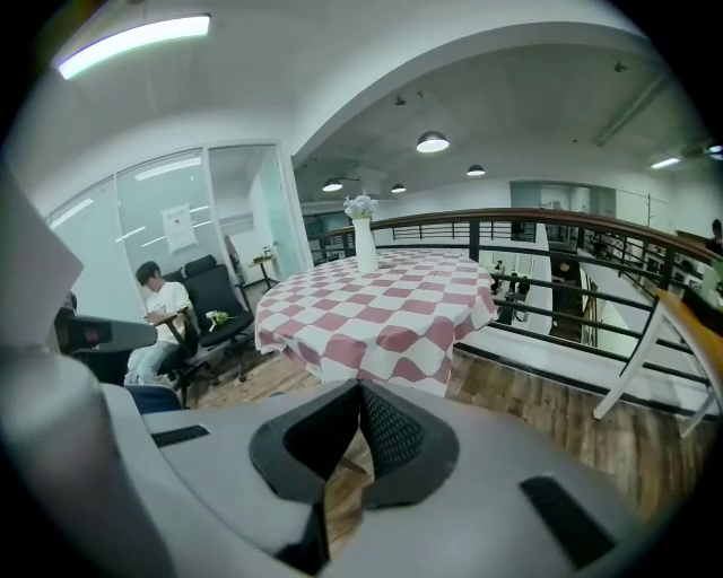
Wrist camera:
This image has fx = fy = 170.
Operator: Locate the round table with one point.
Robot: (389, 316)
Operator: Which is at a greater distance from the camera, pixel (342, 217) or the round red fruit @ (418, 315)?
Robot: Can't see any round red fruit
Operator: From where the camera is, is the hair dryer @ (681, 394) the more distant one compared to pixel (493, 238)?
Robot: Not found
Operator: Can you see the black office chair?
Robot: Yes
